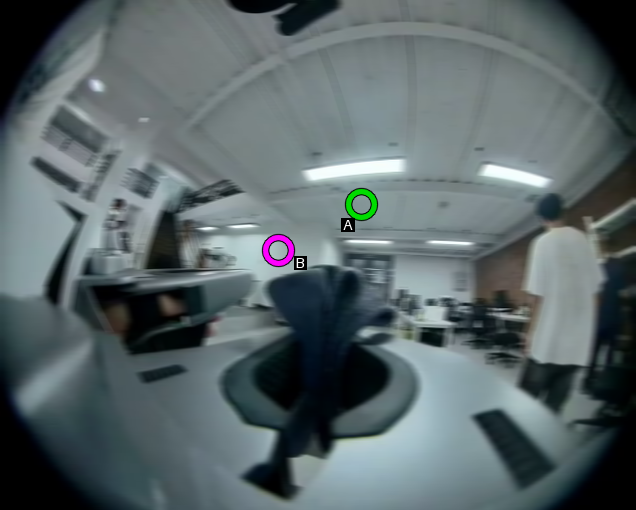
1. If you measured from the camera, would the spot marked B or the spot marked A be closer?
spot marked A
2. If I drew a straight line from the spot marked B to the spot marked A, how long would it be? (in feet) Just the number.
8.5
